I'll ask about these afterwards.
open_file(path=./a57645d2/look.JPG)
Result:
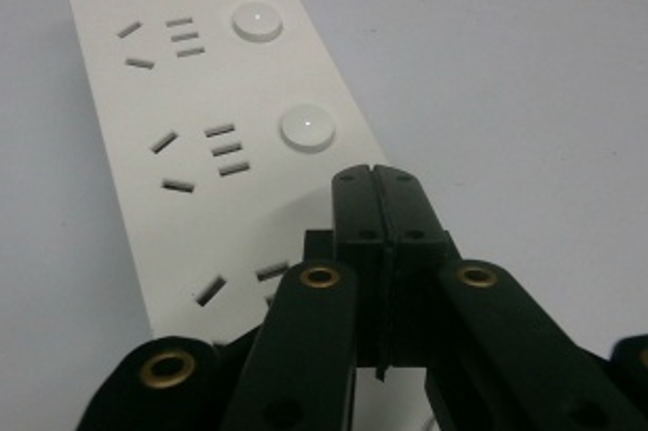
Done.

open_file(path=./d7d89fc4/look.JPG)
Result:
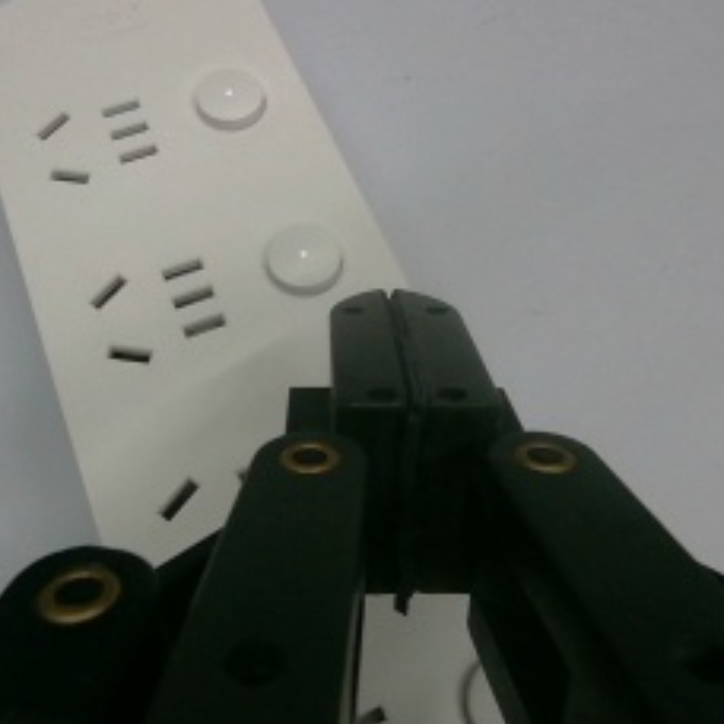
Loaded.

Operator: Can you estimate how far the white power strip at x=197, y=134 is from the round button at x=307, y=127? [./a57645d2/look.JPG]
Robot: 3 cm.
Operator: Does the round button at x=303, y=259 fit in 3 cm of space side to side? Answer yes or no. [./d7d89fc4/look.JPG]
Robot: Yes.
